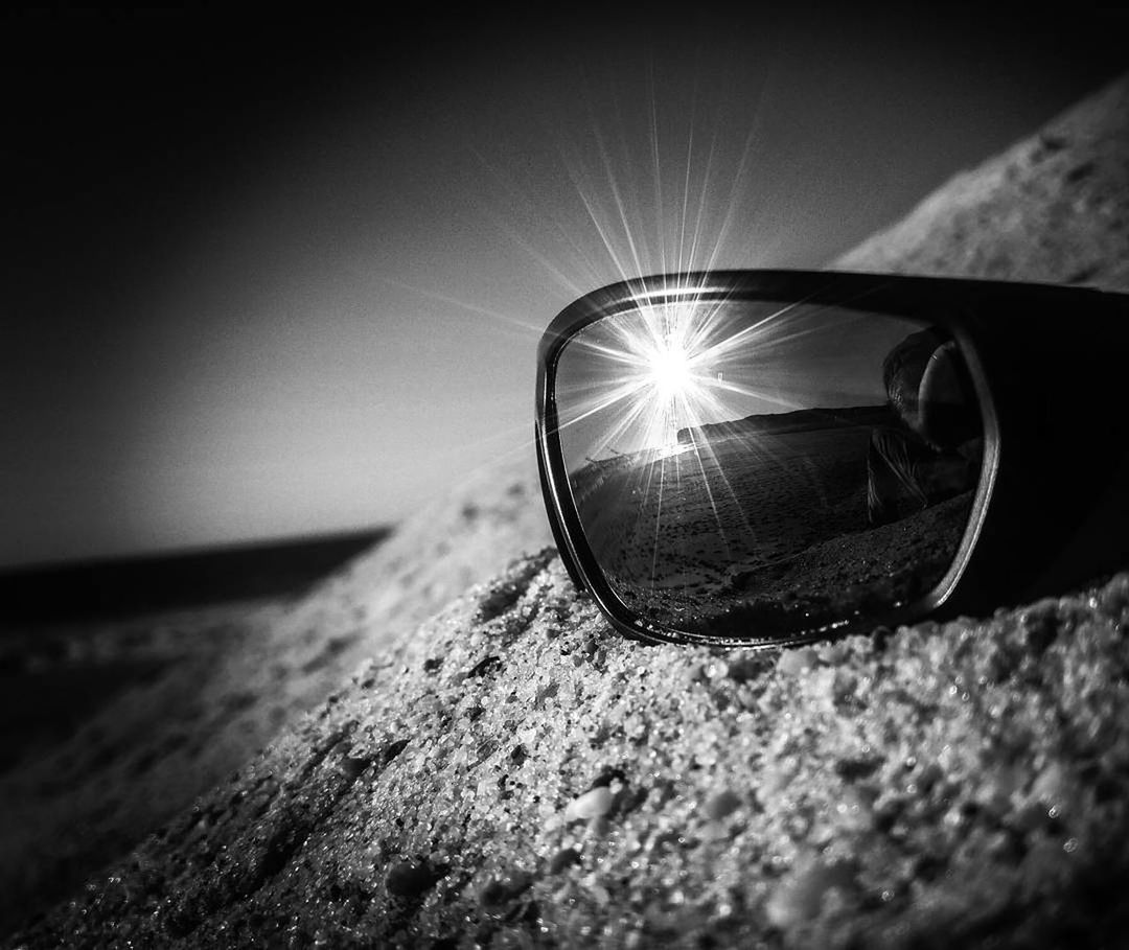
Input: Please tell me the depth of the surface at <919, 783> as seen from the camera. [centimetres]
Output: 9.3
Input: Please tell me the depth of the small pebble in sand seen at <805, 893> as seen from the camera. [centimetres]
Output: 8.8
Input: Please tell me the depth of the surface at <986, 535> as seen from the camera. [centimetres]
Output: 11.2
Input: Please tell me the depth of the surface at <940, 538> as seen from the camera. [centimetres]
Output: 11.7
Input: Please tell me the depth of the surface at <700, 282> as seen from the camera. [centimetres]
Output: 12.9
